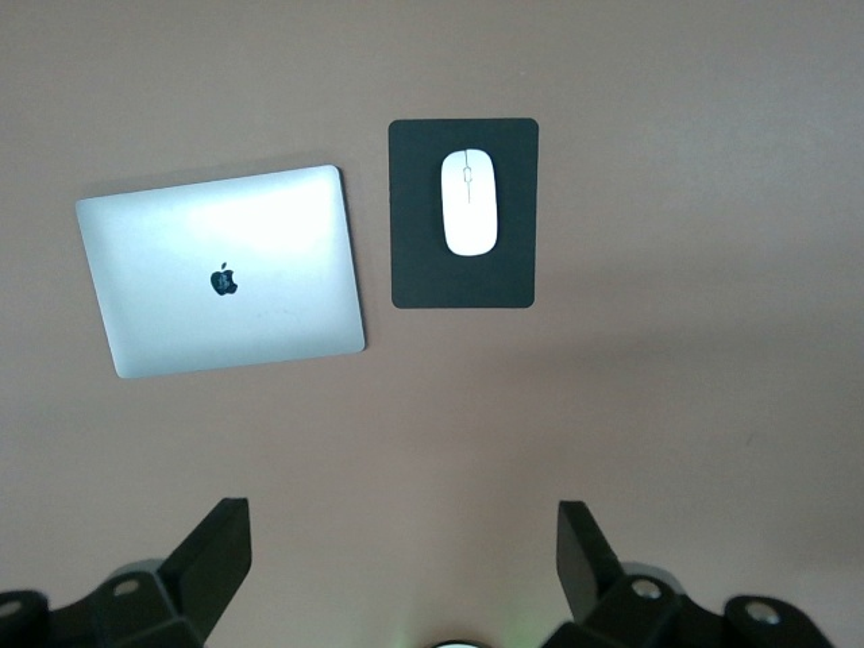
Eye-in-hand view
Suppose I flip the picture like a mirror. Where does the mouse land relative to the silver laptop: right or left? left
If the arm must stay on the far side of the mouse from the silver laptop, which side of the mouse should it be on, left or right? right
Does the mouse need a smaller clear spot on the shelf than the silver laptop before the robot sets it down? yes
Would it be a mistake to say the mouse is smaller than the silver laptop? no
